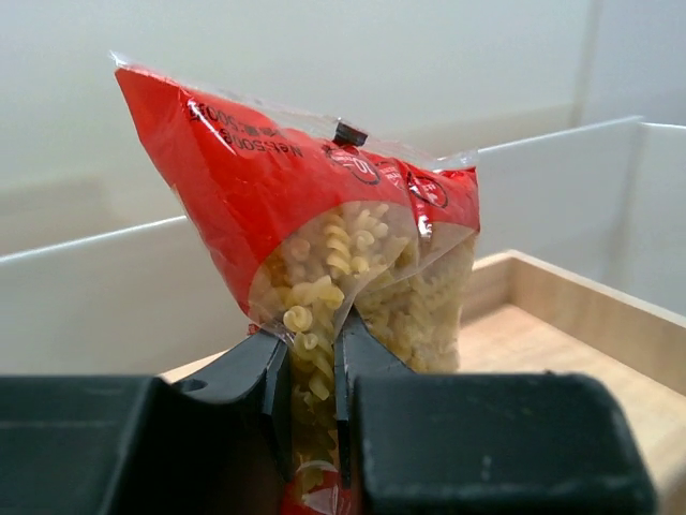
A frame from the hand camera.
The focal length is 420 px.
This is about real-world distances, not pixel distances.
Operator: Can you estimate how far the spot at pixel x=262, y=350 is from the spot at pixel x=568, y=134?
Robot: 610 millimetres
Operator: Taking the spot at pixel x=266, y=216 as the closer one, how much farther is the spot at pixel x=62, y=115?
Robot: 257 millimetres
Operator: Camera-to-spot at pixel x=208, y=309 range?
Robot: 402 millimetres
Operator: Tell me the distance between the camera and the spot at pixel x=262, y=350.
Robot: 100 millimetres
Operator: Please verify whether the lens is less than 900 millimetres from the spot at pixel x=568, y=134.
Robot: Yes
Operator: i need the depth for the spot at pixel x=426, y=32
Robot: 496 millimetres
